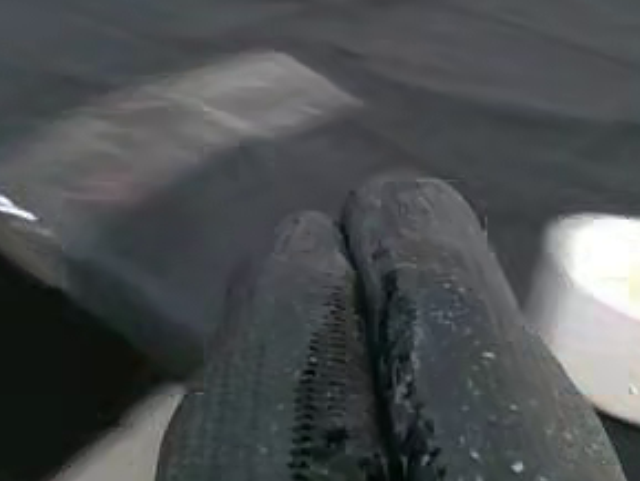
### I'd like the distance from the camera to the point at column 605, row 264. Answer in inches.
Approximately 11.2 in.

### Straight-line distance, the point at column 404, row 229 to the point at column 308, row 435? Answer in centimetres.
roughly 2.4 cm

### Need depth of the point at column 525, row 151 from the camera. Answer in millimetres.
Roughly 432 mm.

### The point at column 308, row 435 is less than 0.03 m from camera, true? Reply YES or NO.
NO

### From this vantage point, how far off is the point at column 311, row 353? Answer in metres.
The camera is 0.071 m from the point at column 311, row 353.

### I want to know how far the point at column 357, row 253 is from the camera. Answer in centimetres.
I'd estimate 8.4 cm.

